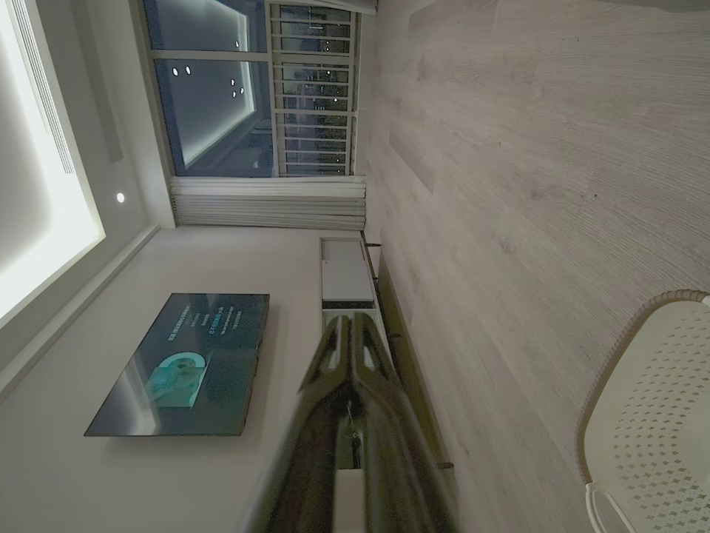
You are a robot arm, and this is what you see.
camera to the spot at x=36, y=180 distance pls
A) 5.47 m B) 2.90 m
B)

Along the camera's depth axis, how much farther is the spot at x=64, y=57 than the spot at x=528, y=152?
A) 1.47 m B) 2.21 m
B)

How far is the spot at x=613, y=149 from where the picture was taken?
A) 1.39 m B) 3.02 m C) 6.54 m D) 0.64 m
D)

which is deeper the spot at x=556, y=309 or the low white cabinet @ x=345, y=273
A) the low white cabinet @ x=345, y=273 B) the spot at x=556, y=309
A)

Based on this photo, what's the distance between the low white cabinet @ x=345, y=273 and the spot at x=556, y=309?
A) 7.09 m B) 1.76 m C) 3.54 m D) 14.20 m
B)

farther from camera: the spot at x=217, y=406 or the spot at x=582, y=215?
A) the spot at x=217, y=406 B) the spot at x=582, y=215
A)

If I'm looking through this camera, how far away is the wall television @ x=187, y=362?
A) 10.22 m B) 4.73 m C) 22.09 m D) 2.19 m
D)

